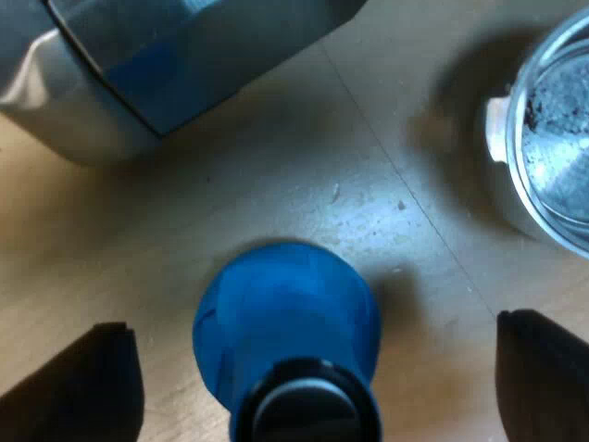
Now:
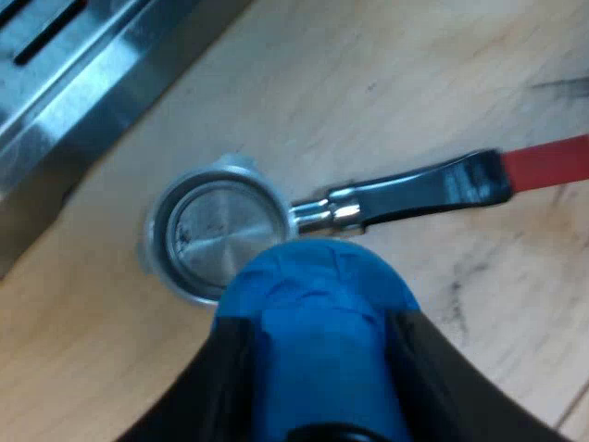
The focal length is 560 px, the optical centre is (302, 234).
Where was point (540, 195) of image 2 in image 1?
out of view
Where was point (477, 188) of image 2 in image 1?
out of view
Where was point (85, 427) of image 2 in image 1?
hidden
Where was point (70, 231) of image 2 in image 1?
[337, 53]
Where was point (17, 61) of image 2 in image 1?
out of view
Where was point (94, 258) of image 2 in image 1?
[359, 107]
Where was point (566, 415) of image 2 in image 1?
out of view
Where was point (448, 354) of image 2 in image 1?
on the gripper
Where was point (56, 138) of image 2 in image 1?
out of view
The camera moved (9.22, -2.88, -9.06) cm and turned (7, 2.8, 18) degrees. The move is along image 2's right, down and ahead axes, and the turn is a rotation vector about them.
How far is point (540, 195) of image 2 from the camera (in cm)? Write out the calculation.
In image 1: out of view, so can't triangulate
Depth ≈ 28.4 cm
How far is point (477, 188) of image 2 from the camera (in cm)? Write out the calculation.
In image 1: out of view, so can't triangulate
Depth ≈ 24.9 cm
